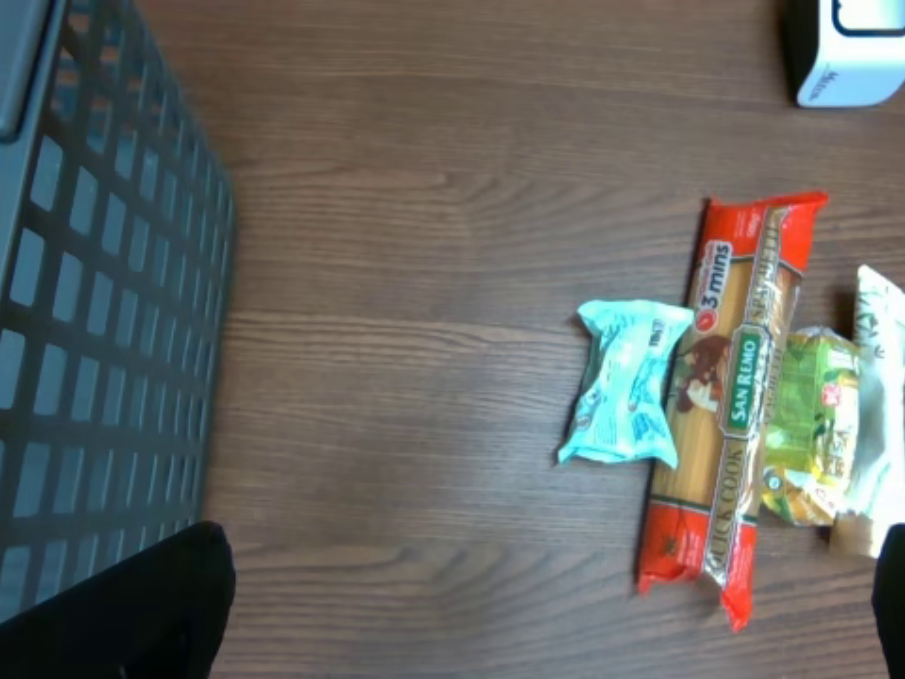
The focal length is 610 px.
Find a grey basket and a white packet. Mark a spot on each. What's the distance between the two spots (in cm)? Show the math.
Grey basket: at (85, 215), depth ≈ 23.8 cm
White packet: at (873, 512), depth ≈ 41.6 cm
Difference in the image plane ≈ 43.8 cm
Depth difference = 41.6 − 23.8 = 17.8 cm
Straight-line distance = √(difference in the image plane² + depth difference²) = √(43.8² + 17.8²) = 47.3 cm
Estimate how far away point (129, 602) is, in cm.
7.5
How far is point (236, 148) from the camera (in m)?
0.474
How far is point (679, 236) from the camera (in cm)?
49.6
